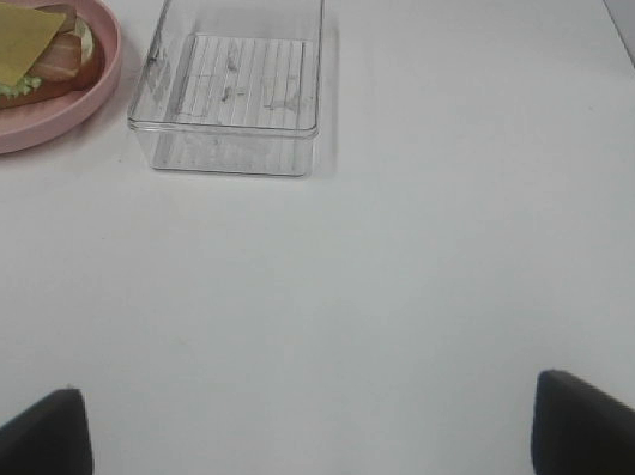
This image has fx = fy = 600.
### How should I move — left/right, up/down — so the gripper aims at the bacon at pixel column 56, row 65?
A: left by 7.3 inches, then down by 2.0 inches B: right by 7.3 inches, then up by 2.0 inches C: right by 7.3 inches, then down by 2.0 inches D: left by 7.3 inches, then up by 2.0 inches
D

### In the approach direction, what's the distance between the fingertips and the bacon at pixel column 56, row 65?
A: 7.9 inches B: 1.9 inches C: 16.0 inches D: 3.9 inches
C

